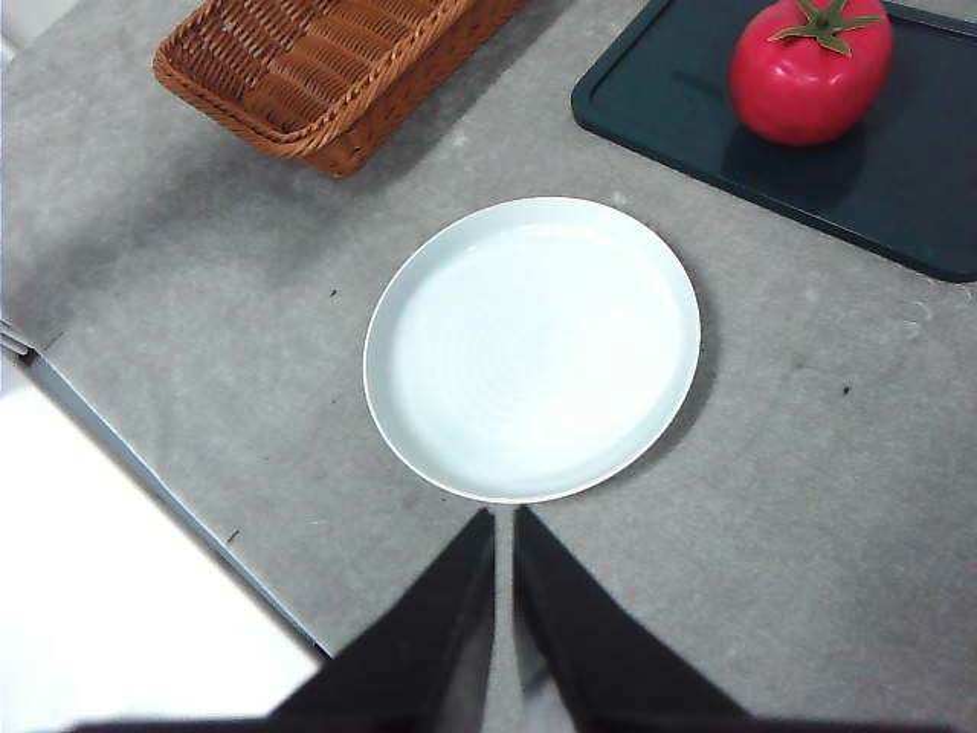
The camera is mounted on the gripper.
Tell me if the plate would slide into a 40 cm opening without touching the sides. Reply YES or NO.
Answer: YES
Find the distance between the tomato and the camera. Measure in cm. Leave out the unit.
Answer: 34.6
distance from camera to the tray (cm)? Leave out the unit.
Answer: 37.2
